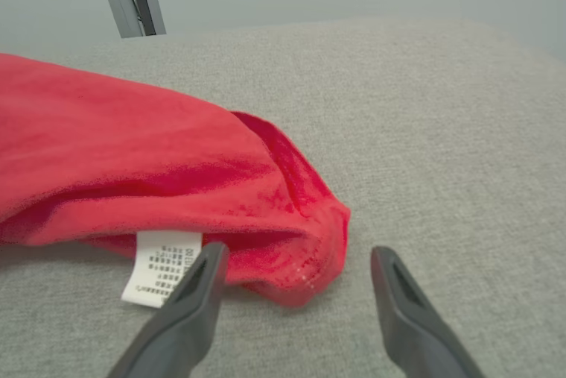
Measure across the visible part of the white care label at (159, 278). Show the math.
Physical span ≈ 2.8 cm
Edges: (152, 307), (171, 231)
Span in pixels = sqrt((171 - 152)^2 + (307 - 231)^2) = 78 px
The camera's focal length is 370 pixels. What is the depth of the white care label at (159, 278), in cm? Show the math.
Distance = focal length * physical span / span in pixels = 370 * 2.8 / 78 = 13.3 cm
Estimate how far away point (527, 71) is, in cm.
27.6
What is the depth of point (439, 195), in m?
0.172
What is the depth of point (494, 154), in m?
0.193
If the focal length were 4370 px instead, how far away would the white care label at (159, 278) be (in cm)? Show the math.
Distance = focal length * physical span / span in pixels = 4370 * 2.8 / 78 = 156.9 cm
